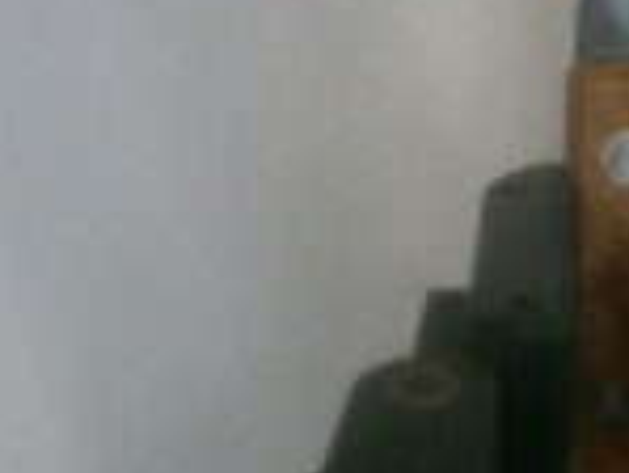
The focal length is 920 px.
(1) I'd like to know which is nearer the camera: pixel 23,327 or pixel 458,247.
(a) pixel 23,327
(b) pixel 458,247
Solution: (b)
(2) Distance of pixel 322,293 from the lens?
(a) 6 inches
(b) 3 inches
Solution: (a)
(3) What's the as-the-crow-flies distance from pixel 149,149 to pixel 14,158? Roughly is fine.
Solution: 1 inch
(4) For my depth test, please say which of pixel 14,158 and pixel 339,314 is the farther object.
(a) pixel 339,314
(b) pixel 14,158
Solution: (b)
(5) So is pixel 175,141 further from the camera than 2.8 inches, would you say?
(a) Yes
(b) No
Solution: (a)
